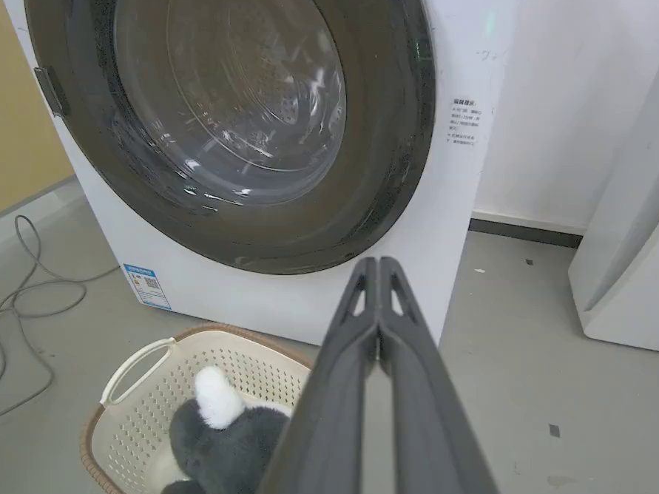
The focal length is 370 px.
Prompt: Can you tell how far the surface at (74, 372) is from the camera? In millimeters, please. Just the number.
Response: 713

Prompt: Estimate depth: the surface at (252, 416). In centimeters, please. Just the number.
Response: 49.1

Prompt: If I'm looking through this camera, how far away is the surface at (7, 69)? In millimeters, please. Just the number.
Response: 969

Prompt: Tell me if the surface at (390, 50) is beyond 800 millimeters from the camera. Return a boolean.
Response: False

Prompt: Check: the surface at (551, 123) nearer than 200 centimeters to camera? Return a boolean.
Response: True

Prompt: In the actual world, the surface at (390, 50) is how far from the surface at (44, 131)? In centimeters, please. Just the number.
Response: 115.5

